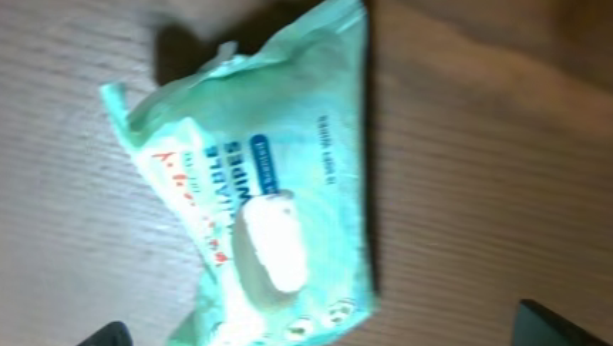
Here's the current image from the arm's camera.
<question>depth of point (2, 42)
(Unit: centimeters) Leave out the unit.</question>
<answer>14.5</answer>
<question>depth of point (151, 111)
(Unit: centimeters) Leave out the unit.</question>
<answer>12.4</answer>
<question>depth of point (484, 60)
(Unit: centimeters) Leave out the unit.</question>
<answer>14.6</answer>
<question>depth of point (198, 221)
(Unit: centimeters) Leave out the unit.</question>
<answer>13.2</answer>
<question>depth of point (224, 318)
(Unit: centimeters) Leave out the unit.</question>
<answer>15.0</answer>
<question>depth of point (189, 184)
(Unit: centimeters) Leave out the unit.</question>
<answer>12.6</answer>
